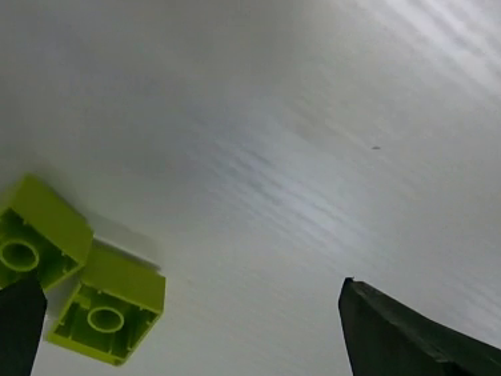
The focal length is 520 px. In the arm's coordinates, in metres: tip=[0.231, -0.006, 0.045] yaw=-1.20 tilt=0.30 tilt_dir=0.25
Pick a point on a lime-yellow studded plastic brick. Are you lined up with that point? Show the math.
Lime-yellow studded plastic brick: at (28, 234)
Spot straight below the gripper: (188, 213)
Offset right in the picture ~ -0.051 m
Offset up in the picture ~ 0.004 m
Picture right, in the arm's axes = (cos(yaw), sin(yaw)) = (cos(-1.20), sin(-1.20)) = (0.362, -0.932)
Picture up, in the arm's axes = (-sin(yaw), cos(yaw)) = (0.932, 0.362)
Move = offset right * picture right + offset up * picture up = -0.051 * (0.362, -0.932) + 0.004 * (0.932, 0.362) = (-0.015, 0.049) m
Goal = tip + move = (0.231, -0.006) + (-0.015, 0.049) = (0.216, 0.043) m
Distance to move = sqrt((-0.015)**2 + 0.049**2) = 0.051 m
Lined up (within 0.02 m)? 0.051 >= 0.02, so no
